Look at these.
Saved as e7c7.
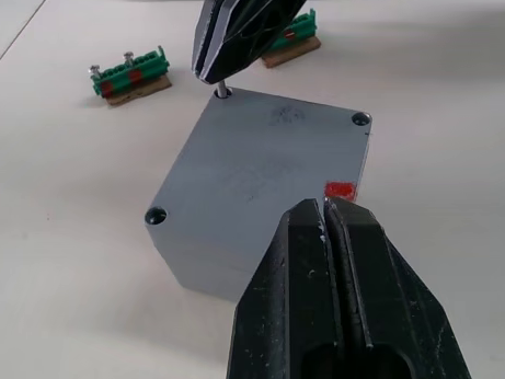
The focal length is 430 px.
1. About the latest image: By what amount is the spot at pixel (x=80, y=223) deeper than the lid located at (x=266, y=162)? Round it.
0.06 metres
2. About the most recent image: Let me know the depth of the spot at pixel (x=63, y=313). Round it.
0.20 metres
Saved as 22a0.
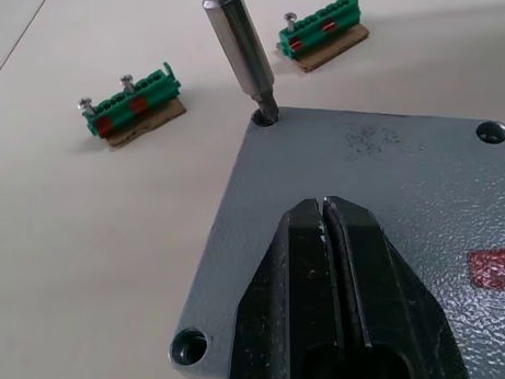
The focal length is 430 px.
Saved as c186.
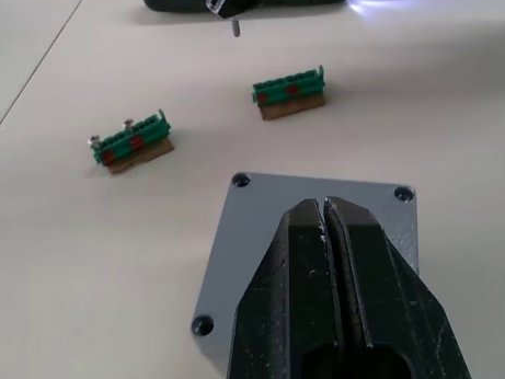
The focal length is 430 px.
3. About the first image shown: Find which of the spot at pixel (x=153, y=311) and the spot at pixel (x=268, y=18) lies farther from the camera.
the spot at pixel (x=153, y=311)
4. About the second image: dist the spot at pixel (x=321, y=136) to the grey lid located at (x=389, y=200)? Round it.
0.03 metres
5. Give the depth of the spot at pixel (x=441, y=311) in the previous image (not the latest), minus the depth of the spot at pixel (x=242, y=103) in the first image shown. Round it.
-0.11 metres
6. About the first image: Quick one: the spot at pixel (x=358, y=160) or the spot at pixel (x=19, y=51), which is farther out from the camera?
the spot at pixel (x=19, y=51)
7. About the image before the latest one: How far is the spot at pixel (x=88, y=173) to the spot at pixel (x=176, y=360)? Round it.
0.14 metres
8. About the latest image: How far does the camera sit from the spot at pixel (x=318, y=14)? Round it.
0.35 metres
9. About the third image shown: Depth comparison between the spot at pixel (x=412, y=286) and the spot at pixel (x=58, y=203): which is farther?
the spot at pixel (x=58, y=203)
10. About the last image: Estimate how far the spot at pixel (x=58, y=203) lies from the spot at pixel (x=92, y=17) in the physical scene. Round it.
0.20 metres
